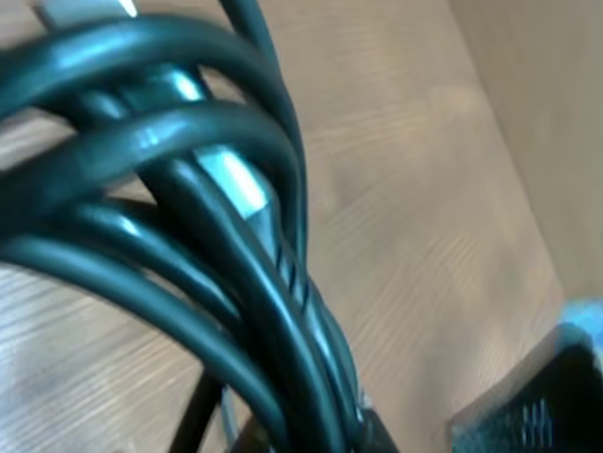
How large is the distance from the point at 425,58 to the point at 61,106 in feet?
2.427

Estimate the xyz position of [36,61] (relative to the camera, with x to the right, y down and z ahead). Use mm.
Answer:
(-27, -17, 55)

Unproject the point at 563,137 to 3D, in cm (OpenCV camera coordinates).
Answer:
(43.8, -14.9, 85.4)

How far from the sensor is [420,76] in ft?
2.320

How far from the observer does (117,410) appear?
281 mm

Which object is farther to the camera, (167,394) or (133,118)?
(167,394)

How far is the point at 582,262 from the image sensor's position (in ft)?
2.950

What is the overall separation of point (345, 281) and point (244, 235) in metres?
0.392

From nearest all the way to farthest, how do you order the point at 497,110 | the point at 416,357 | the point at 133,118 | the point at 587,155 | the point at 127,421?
the point at 133,118 → the point at 127,421 → the point at 416,357 → the point at 587,155 → the point at 497,110

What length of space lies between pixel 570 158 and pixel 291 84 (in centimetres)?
59.7

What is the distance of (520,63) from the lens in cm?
85.6

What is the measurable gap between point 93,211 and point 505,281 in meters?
0.740

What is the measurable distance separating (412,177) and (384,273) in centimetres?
15.2

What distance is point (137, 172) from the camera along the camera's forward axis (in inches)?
2.58

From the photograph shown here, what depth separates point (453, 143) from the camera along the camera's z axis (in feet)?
2.380

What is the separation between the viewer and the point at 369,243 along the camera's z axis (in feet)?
1.649

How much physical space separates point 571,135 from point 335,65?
0.508 m

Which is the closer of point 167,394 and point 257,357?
point 257,357

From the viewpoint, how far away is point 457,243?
646mm

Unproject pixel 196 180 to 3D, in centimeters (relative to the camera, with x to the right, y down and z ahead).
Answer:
(-1.4, -0.6, 6.9)

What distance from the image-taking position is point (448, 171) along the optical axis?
685 mm

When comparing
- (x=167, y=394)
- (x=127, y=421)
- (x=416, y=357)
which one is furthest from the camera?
(x=416, y=357)

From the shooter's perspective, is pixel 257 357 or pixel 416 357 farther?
pixel 416 357
